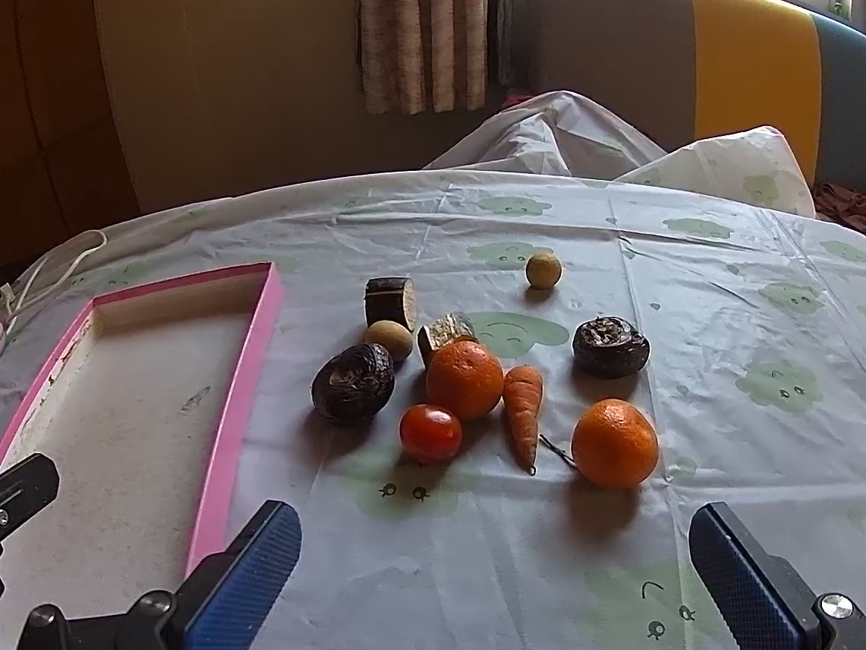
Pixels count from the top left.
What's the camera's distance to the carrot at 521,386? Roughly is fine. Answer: Around 23 cm
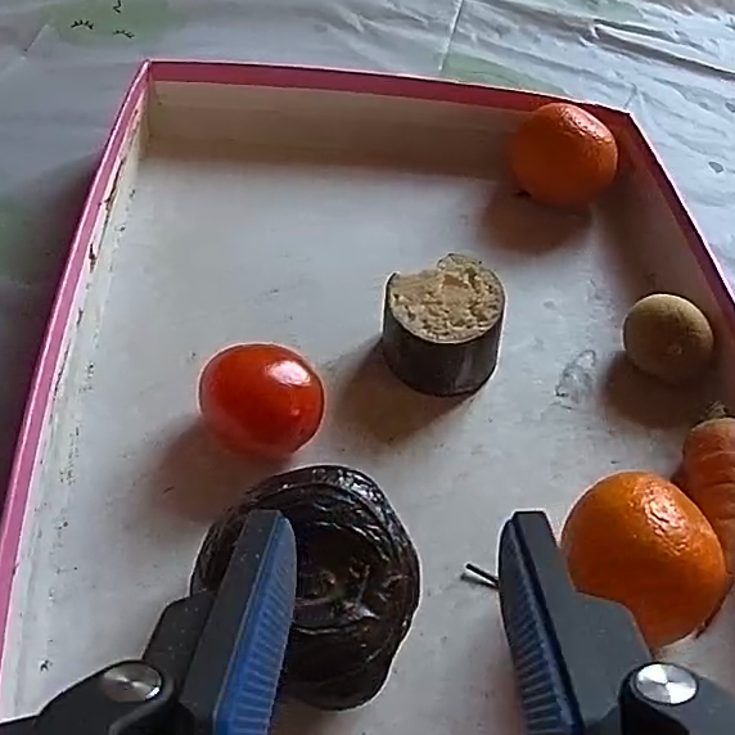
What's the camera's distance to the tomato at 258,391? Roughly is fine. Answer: Around 18 cm
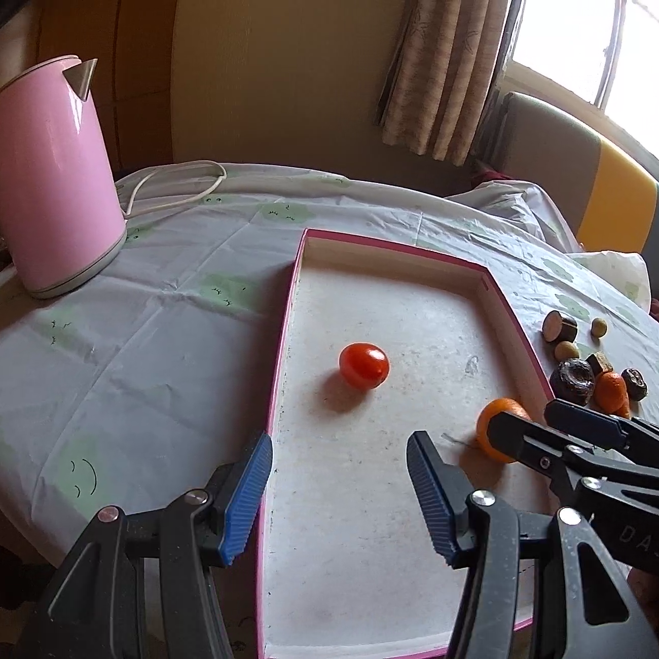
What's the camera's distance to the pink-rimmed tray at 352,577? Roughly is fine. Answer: Around 12 cm
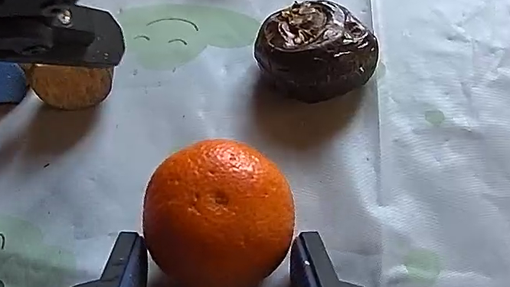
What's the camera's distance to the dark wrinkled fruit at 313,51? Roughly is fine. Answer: Around 15 cm
